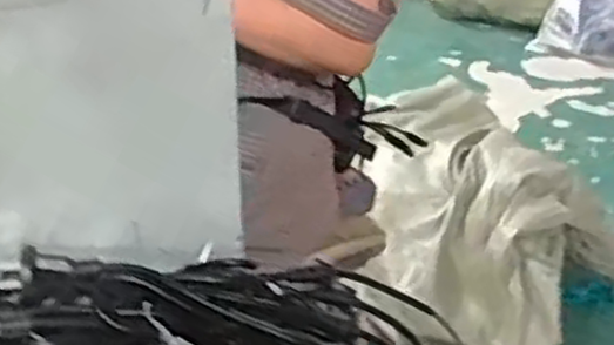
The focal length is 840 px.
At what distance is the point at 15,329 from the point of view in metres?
0.443

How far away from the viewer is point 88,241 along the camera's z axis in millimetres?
523

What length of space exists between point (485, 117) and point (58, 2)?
62.08 inches

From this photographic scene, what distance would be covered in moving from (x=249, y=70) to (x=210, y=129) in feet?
1.666

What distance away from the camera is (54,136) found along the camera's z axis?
0.488 meters

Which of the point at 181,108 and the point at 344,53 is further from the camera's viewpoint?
the point at 344,53

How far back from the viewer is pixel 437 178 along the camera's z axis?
179.8cm

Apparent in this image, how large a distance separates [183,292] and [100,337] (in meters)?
0.055

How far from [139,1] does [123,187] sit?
0.394 feet

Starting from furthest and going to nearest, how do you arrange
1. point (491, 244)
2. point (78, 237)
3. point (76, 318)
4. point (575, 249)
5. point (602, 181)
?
point (602, 181), point (575, 249), point (491, 244), point (78, 237), point (76, 318)

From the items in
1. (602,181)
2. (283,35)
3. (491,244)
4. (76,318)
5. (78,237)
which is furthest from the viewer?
(602,181)

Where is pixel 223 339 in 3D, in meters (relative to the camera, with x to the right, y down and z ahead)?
(-0.048, 0.094, 0.486)

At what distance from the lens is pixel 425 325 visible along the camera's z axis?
165.4cm

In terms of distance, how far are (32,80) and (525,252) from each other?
1290mm

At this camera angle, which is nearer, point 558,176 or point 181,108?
point 181,108

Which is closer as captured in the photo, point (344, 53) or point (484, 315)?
point (344, 53)

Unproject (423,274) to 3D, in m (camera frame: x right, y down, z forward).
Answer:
(0.214, 0.188, 1.664)

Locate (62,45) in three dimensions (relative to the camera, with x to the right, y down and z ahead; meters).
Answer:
(-0.139, -0.072, 0.463)

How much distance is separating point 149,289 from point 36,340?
0.070 m

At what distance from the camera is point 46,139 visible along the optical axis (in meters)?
0.487

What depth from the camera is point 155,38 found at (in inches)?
18.84

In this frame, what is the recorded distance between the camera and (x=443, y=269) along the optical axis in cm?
168.9

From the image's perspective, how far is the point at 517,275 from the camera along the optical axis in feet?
5.200
